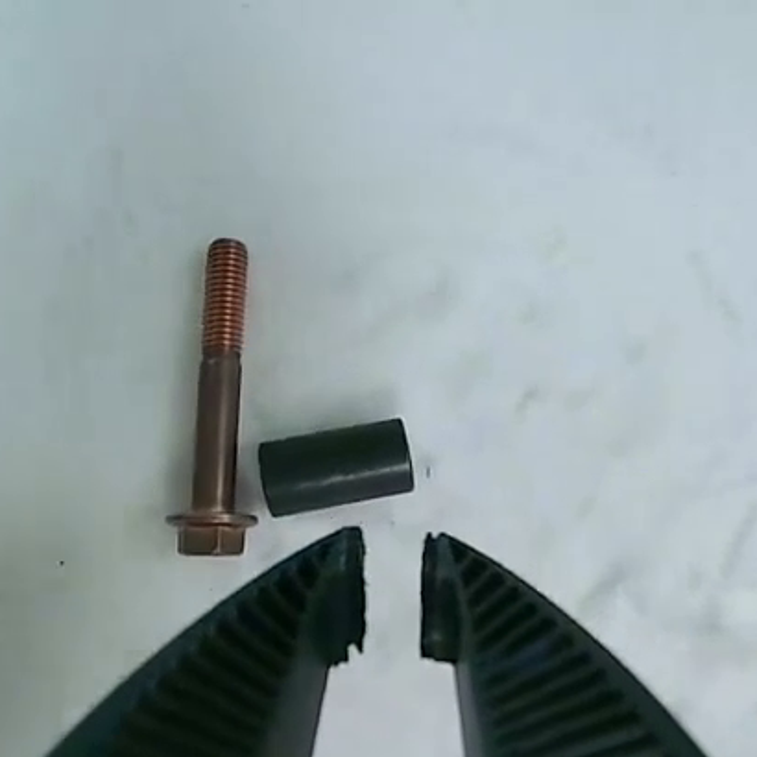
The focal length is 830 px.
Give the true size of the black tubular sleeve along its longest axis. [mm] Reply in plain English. I'd guess 35 mm.
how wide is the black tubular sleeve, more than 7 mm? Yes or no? yes
